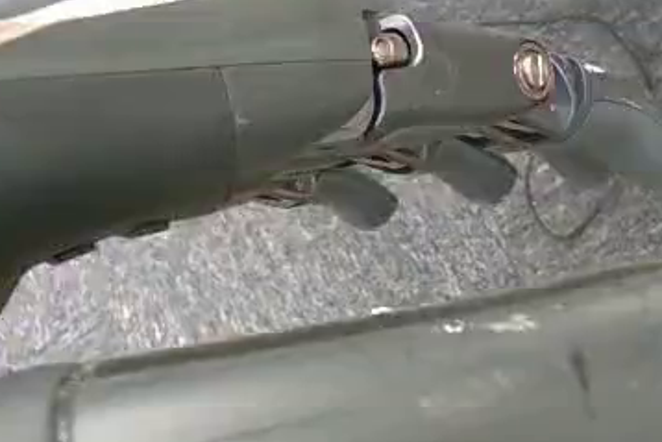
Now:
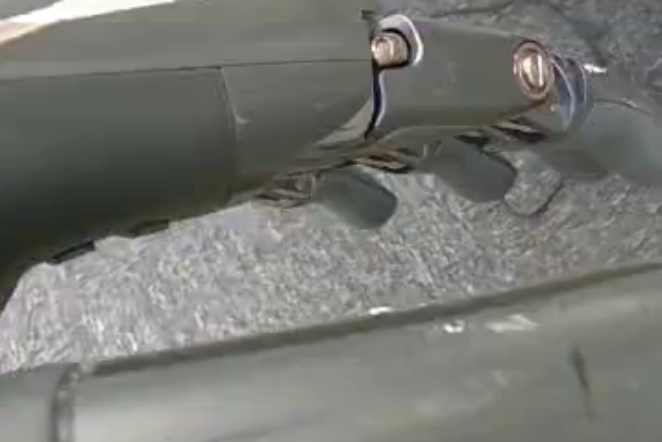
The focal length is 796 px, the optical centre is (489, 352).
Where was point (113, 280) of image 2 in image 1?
[142, 267]
